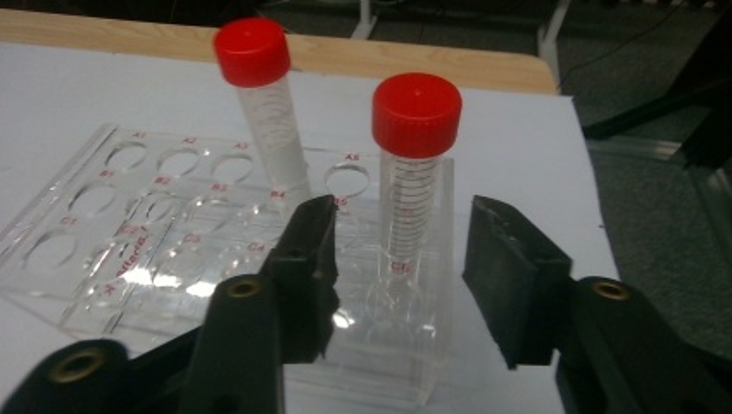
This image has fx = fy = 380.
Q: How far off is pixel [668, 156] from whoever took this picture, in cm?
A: 112.2 centimetres.
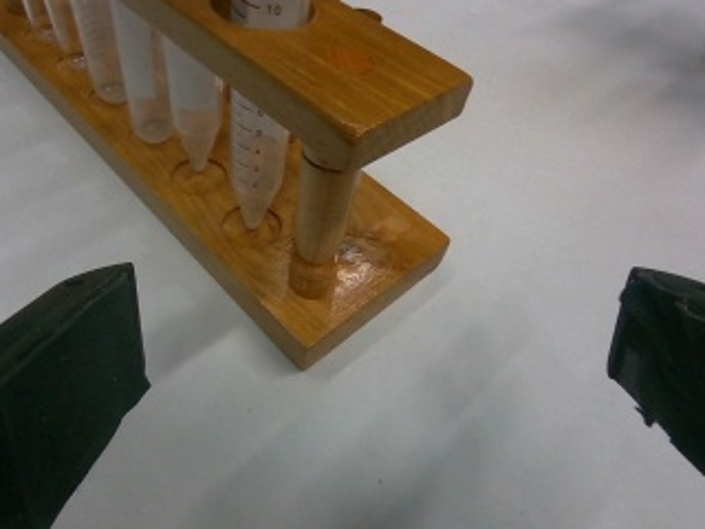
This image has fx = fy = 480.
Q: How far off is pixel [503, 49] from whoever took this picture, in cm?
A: 29.7 centimetres.
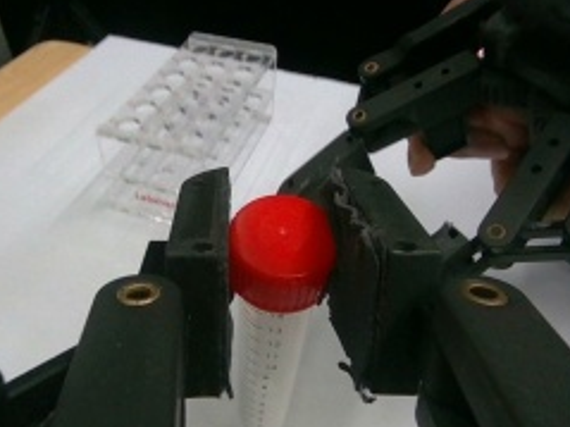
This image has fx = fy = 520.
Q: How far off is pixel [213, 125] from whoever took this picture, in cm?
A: 35.4 centimetres.
